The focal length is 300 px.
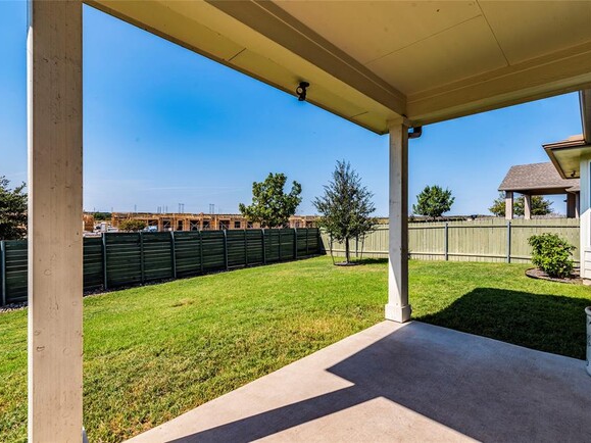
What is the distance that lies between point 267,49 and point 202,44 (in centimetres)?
55

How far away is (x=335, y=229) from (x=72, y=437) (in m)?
9.85

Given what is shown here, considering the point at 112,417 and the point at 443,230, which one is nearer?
the point at 112,417

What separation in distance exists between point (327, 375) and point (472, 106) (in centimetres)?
325

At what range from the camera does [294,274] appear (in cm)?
877

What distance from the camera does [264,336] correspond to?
375 cm

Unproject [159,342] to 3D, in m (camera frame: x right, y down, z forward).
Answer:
(-1.66, 1.49, 3.71)

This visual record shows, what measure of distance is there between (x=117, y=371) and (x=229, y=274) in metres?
6.31

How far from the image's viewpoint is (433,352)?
3032 mm

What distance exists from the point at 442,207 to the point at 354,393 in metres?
30.6

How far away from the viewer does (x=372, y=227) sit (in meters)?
11.2

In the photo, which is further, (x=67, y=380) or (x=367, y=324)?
(x=367, y=324)

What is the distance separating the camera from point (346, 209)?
10849mm

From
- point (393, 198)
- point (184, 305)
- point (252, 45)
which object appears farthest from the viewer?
point (184, 305)

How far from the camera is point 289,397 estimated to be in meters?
2.31

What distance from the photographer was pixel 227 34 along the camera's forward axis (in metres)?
2.01

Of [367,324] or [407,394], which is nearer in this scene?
[407,394]

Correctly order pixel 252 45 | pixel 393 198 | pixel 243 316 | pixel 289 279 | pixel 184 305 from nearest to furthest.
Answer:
pixel 252 45, pixel 393 198, pixel 243 316, pixel 184 305, pixel 289 279

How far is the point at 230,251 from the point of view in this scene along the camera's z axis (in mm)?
10517

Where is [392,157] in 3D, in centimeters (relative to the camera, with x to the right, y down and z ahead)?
(129, -84, 387)

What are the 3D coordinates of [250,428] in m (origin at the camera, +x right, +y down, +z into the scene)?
(-0.29, 1.37, 1.96)

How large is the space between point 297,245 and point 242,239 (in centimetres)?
296

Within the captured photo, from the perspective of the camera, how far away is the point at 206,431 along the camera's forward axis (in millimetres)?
1956
